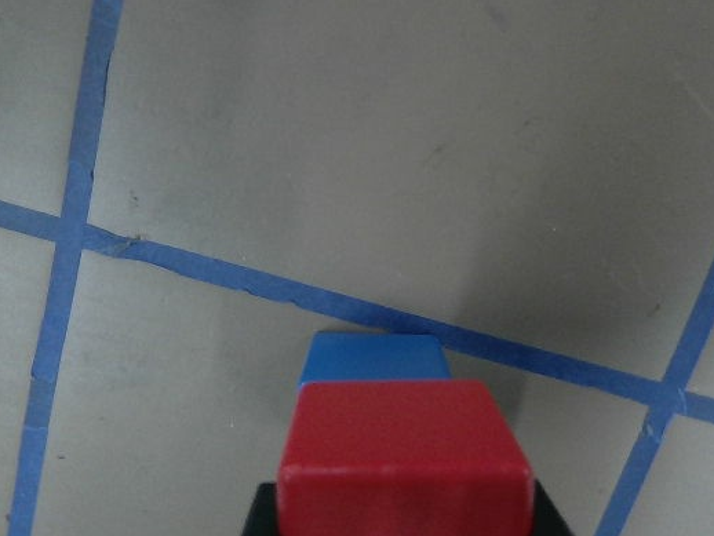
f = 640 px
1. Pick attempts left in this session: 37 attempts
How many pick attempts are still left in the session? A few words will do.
37 attempts left
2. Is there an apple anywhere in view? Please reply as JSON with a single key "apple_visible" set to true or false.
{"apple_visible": false}
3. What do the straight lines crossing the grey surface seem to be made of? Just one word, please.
Tape
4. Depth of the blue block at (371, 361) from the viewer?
21.7 cm
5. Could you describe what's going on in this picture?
A red block sits close to the camera at the bottom of the view, with dark parts, probably a gripper's fingers, on either side of it. A blue block is partly hidden behind it. The grey, scuffed surface below is crossed by blue tape lines.
